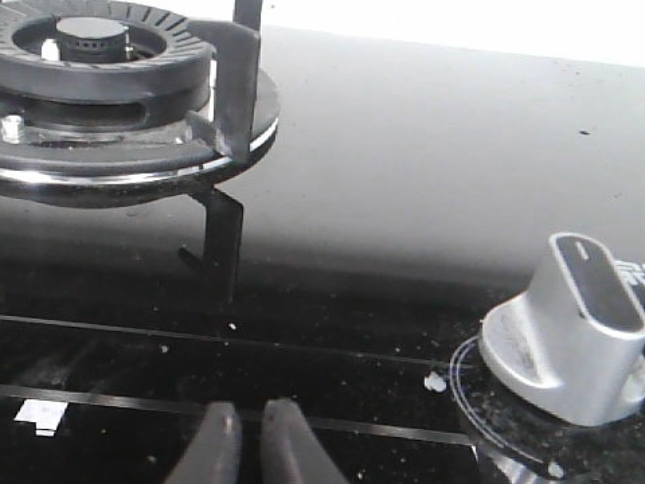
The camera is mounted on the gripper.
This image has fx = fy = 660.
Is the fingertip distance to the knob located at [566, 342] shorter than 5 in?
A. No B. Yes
B
